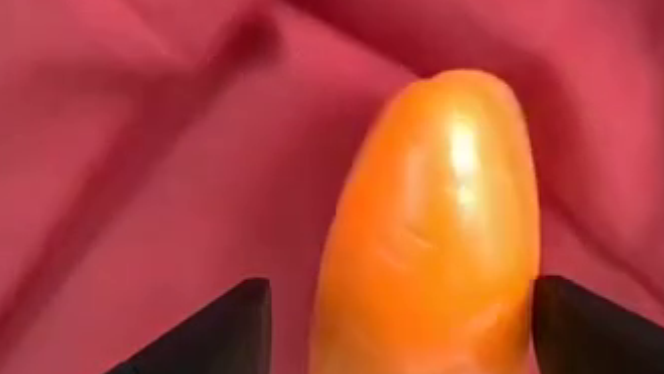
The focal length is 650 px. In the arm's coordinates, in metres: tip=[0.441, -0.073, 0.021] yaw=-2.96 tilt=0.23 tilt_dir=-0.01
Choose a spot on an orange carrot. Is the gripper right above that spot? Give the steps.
Orange carrot: at (427, 282)
Spot straight below the gripper: (411, 302)
Error right in the image ≈ 0.004 m
Error up in the image ≈ 0.008 m
Image right, in the arm's axes = (cos(yaw), sin(yaw)) = (cos(-2.96), sin(-2.96)) = (-0.984, -0.181)
Image up, in the arm's axes = (-sin(yaw), cos(yaw)) = (0.181, -0.984)
Move = error right · image right + error up · image up = 0.004 · (-0.984, -0.181) + 0.008 · (0.181, -0.984) = (-0.002, -0.009) m
Goal = tip + move = (0.441, -0.073) + (-0.002, -0.009) = (0.439, -0.082) m
Distance to move = √((-0.002)² + (-0.009)²) = 0.009 m
Lined up (within 0.02 m)? 0.009 < 0.02, so yes
